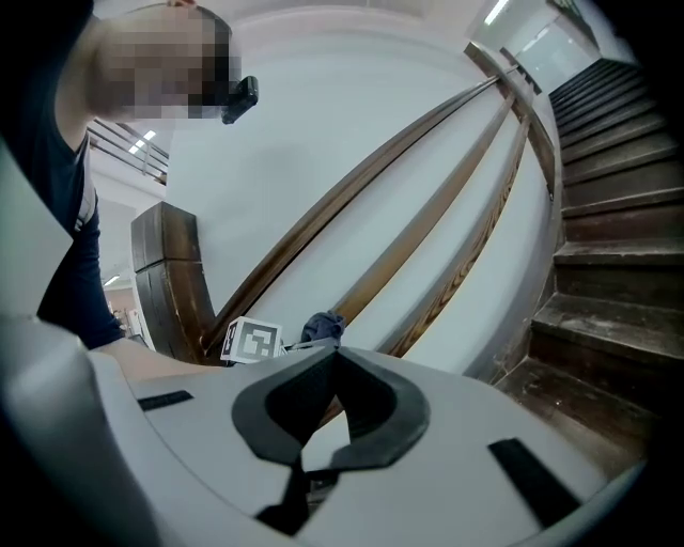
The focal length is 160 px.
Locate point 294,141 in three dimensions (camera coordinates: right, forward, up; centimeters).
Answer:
(-14.4, 40.5, 39.3)

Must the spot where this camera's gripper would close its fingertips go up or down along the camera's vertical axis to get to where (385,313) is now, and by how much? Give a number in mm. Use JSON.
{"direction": "down", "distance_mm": 67}

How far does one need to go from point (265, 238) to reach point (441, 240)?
507mm

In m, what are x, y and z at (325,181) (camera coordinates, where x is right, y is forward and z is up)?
(-0.046, 0.415, 0.249)

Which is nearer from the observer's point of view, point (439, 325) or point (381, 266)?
point (381, 266)

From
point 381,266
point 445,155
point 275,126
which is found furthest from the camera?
point 445,155

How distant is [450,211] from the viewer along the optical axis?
44.0cm

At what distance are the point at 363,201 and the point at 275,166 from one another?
0.279 meters

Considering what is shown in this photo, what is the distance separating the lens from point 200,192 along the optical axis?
1.258 ft

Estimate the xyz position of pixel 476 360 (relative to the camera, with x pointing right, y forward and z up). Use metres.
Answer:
(0.520, 0.471, -0.349)

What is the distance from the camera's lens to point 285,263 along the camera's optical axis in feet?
1.092

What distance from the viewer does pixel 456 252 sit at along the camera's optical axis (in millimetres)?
441

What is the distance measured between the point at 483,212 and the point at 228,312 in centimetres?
83.1

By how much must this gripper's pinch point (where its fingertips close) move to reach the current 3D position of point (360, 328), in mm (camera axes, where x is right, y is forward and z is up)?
(59, 323, -107)

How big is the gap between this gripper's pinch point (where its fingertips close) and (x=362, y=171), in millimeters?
373

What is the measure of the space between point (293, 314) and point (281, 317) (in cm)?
3.4

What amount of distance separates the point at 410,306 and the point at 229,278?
1.708 ft

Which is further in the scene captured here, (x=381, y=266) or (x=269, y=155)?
(x=269, y=155)

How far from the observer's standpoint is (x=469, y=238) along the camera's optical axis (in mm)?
430

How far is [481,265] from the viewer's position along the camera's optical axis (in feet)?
1.506

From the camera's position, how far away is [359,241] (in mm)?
433

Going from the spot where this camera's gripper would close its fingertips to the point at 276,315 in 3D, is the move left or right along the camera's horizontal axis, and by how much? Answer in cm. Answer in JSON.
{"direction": "left", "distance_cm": 17.2}

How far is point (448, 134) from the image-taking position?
0.443 metres

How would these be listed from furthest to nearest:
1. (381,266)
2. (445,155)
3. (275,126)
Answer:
(445,155)
(275,126)
(381,266)

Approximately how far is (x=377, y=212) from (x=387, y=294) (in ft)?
0.759

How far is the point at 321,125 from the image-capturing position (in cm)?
41.0
